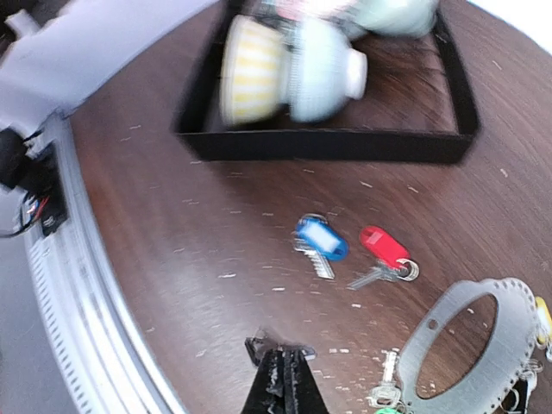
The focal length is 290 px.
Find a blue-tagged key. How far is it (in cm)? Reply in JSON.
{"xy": [313, 228], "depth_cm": 26.9}
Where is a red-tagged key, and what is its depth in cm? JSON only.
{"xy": [376, 239], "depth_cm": 25.7}
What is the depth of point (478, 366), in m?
0.194
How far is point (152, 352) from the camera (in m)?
0.264
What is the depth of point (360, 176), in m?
0.286
